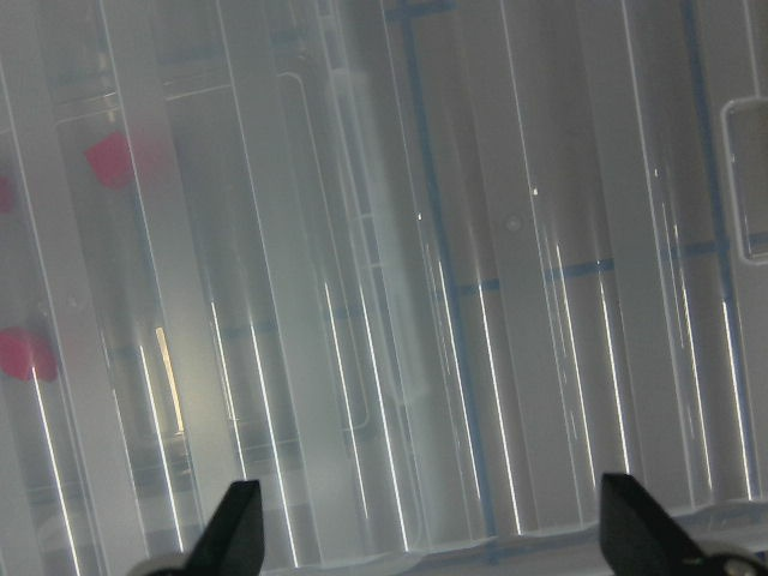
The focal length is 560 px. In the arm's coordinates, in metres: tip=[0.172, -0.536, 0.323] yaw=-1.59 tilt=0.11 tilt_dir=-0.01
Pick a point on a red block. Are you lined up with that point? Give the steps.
Red block: at (108, 156)
Where the gripper would land: (402, 352)
Offset right in the picture ≈ -0.244 m
Offset up in the picture ≈ 0.172 m
Picture right, in the arm's axes = (cos(yaw), sin(yaw)) = (cos(-1.59), sin(-1.59)) = (-0.019, -1.000)
Picture up, in the arm's axes = (-sin(yaw), cos(yaw)) = (1.000, -0.019)
Move = offset right × picture right + offset up × picture up = -0.244 × (-0.019, -1.000) + 0.172 × (1.000, -0.019) = (0.177, 0.241) m
Goal = tip + move = (0.172, -0.536) + (0.177, 0.241) = (0.349, -0.295) m
Length of the move = √(0.177² + 0.241²) = 0.299 m
Lined up (within 0.02 m)? 0.299 ≥ 0.02, so no
